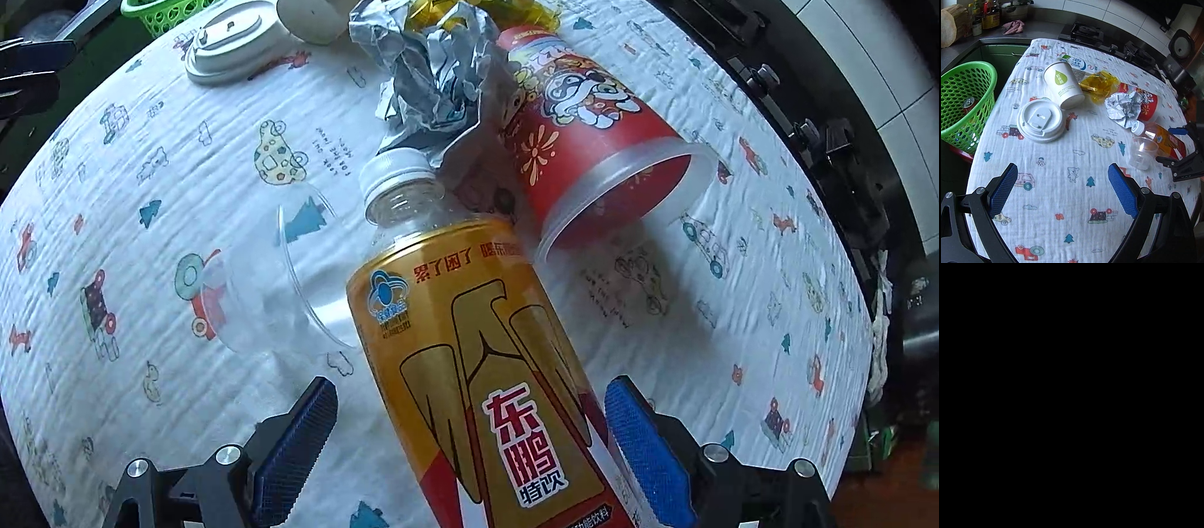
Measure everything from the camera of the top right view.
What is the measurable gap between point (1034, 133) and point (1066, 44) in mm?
449

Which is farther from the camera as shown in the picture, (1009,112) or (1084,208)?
(1009,112)

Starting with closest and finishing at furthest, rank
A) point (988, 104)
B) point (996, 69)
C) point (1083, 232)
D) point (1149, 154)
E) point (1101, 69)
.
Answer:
1. point (1083, 232)
2. point (1149, 154)
3. point (988, 104)
4. point (1101, 69)
5. point (996, 69)

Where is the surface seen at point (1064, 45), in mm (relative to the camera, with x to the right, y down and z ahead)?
(-24, -361, 434)

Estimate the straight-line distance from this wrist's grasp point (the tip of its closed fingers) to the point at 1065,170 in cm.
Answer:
7.7

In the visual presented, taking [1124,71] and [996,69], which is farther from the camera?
[996,69]

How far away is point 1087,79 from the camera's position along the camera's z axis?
27.5 centimetres

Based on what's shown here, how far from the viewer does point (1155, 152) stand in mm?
203

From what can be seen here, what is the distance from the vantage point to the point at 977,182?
0.146m

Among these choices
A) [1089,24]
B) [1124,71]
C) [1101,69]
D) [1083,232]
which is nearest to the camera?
[1083,232]

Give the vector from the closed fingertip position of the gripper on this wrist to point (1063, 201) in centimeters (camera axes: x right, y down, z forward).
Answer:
(-0.3, 7.7, 4.4)

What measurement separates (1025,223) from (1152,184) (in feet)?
0.895

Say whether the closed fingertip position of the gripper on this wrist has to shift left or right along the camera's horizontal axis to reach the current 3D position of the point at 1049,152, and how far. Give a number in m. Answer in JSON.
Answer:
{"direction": "left", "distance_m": 0.029}

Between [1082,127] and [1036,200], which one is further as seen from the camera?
[1082,127]

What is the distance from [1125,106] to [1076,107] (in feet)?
0.351

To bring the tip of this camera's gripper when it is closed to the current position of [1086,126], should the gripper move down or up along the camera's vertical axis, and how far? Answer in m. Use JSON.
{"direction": "up", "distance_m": 0.043}

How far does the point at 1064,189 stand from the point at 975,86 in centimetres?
43.3

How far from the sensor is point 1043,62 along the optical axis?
331 mm

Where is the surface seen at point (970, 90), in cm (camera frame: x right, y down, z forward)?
(-36.6, -14.9, 32.0)

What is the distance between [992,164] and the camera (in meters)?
0.169

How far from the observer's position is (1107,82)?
28.3cm

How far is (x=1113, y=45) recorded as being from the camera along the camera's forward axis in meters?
0.568

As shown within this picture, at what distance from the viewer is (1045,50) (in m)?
0.374

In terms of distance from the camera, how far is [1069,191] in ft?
0.606

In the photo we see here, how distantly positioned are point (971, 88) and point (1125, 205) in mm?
511

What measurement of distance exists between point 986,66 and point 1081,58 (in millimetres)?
320

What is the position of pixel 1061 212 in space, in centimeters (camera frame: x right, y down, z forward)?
(-1.5, 12.7, 16.5)
